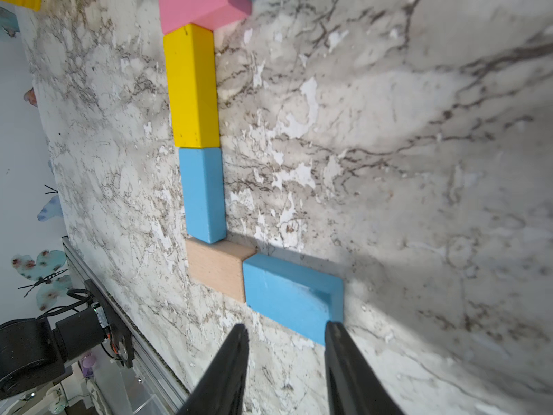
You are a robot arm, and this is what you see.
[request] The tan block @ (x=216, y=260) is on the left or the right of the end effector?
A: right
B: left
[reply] B
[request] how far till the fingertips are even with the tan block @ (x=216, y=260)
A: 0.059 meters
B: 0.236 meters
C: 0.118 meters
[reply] A
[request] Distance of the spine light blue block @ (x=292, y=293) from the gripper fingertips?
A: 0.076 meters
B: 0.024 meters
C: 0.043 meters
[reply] B
